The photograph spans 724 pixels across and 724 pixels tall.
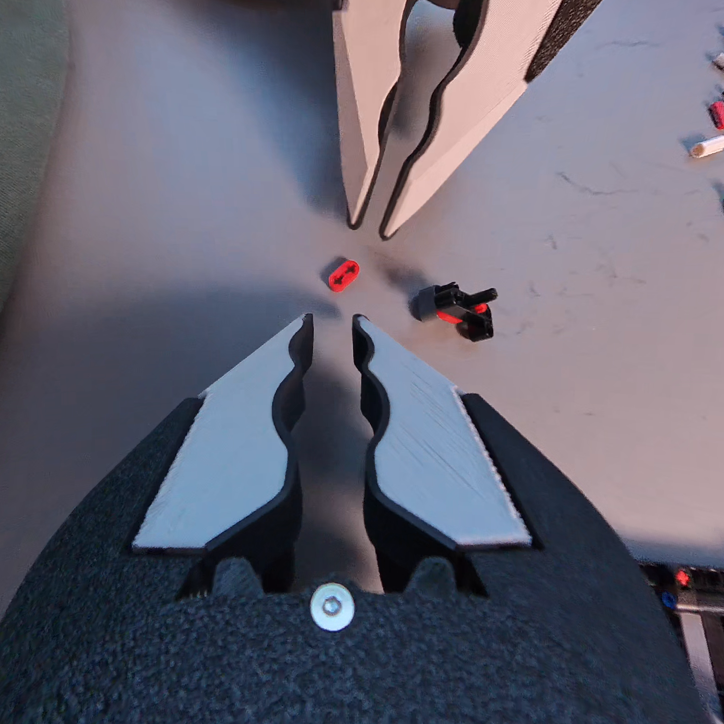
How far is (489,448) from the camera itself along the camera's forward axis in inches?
3.28

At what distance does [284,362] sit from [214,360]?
0.057 meters

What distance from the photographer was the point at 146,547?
6.1 centimetres

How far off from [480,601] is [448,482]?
2.3cm

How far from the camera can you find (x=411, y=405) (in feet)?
0.308

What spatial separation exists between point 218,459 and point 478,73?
0.448 ft

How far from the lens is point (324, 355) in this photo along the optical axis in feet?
0.518

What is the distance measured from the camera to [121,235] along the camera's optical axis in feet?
0.508

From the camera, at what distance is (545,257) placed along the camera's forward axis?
7.35 inches

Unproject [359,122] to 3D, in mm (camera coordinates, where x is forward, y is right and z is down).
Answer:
(129, -2, -80)

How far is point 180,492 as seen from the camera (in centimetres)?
6.9

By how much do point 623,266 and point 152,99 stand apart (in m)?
0.235

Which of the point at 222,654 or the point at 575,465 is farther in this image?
the point at 575,465

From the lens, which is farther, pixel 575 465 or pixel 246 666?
pixel 575 465

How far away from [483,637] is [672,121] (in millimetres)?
281

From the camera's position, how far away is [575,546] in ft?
0.216

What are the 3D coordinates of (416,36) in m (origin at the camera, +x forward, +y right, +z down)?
(0.206, 0.028, -0.172)

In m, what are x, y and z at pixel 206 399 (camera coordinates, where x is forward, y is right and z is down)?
(0.092, -0.038, 0.009)

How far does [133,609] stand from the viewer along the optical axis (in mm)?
53

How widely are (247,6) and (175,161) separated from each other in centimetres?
9.9

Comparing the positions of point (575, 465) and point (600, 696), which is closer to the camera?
point (600, 696)
